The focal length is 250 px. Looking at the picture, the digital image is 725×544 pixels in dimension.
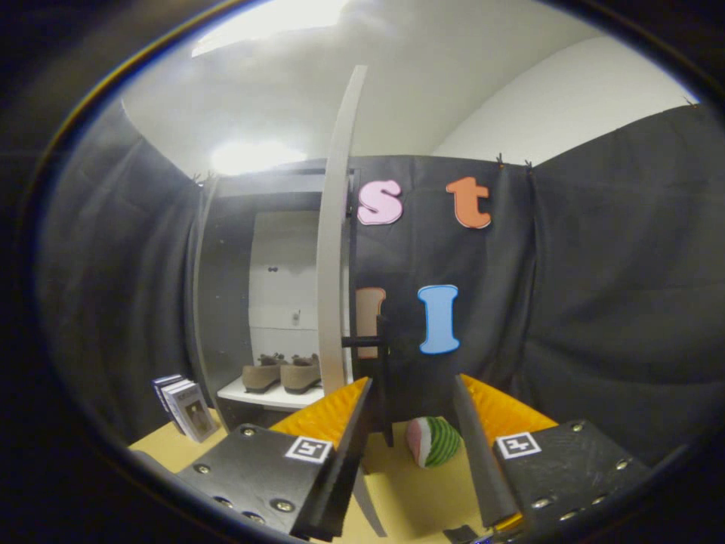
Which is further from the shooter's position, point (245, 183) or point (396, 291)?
point (396, 291)

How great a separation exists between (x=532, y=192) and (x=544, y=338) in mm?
701

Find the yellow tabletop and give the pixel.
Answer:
[417,491]

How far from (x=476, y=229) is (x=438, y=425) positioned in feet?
2.693

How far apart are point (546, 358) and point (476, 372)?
28.0 centimetres

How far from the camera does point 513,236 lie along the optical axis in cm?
82.5

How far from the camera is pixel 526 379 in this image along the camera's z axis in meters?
0.719

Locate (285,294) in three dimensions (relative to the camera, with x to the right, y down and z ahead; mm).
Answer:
(-253, 79, 773)

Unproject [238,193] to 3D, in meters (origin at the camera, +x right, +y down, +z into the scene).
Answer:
(-0.320, -0.220, 0.536)

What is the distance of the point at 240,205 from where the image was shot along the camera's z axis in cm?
62.4

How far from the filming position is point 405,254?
934 millimetres

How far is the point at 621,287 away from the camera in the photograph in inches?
15.90

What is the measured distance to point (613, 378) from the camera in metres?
0.357

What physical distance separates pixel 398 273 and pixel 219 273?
2.054ft

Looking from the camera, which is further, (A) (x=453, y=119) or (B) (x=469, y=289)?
(A) (x=453, y=119)

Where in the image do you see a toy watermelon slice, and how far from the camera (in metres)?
(433, 440), 0.509 metres

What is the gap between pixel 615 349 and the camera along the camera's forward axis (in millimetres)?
383

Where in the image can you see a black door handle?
(379, 355)

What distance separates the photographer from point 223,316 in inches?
22.41

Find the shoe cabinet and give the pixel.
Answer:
(228, 302)

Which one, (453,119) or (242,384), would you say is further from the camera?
(453,119)
